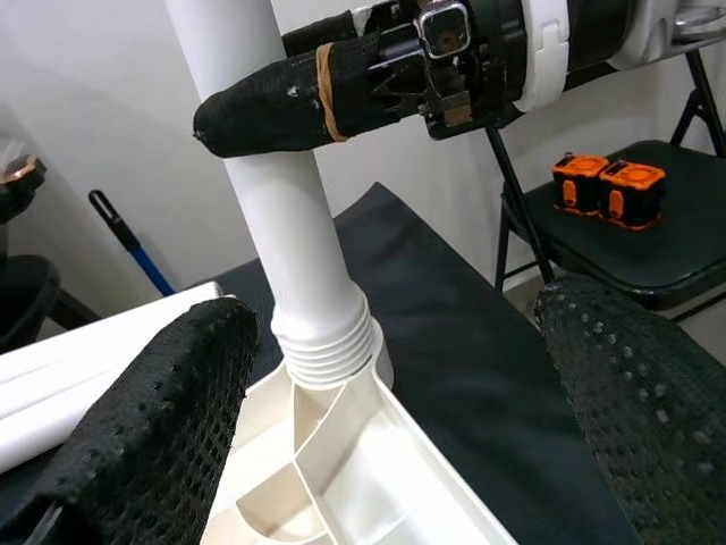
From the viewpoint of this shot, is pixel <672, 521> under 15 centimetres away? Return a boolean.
True
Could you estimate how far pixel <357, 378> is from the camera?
24.6 centimetres
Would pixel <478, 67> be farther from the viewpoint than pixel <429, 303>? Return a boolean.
False
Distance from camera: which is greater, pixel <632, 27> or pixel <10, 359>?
Pixel <10, 359>
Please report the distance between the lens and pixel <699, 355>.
6.6 centimetres
